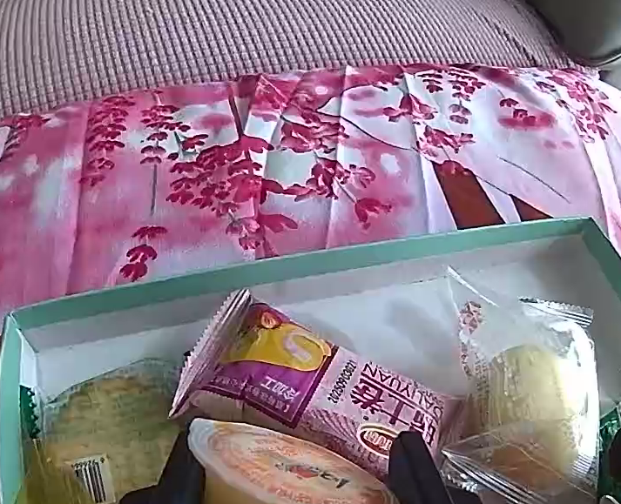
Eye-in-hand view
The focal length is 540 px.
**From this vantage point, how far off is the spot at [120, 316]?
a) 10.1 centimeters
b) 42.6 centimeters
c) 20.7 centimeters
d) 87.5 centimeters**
c)

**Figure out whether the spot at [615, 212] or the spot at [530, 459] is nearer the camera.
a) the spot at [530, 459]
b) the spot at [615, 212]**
a)

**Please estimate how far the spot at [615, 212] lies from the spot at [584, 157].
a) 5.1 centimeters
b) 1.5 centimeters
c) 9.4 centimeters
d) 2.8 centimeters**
a)

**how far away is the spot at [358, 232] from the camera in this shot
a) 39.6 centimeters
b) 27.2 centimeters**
b)

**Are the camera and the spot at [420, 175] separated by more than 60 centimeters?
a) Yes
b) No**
b)

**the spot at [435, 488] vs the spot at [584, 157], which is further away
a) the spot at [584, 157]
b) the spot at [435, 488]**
a)

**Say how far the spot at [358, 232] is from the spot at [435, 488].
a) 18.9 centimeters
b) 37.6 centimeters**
a)

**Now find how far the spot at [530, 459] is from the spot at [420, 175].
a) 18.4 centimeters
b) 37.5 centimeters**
a)

